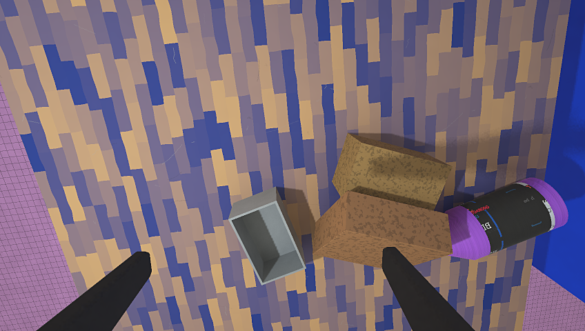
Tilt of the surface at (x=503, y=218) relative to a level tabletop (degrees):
36
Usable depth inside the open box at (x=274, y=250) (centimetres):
4.1
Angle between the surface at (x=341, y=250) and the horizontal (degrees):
45
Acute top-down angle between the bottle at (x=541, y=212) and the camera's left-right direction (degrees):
23
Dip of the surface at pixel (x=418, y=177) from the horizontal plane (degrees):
0
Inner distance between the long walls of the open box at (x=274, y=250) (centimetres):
5.1
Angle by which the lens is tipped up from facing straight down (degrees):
17
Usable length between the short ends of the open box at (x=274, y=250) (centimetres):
8.7
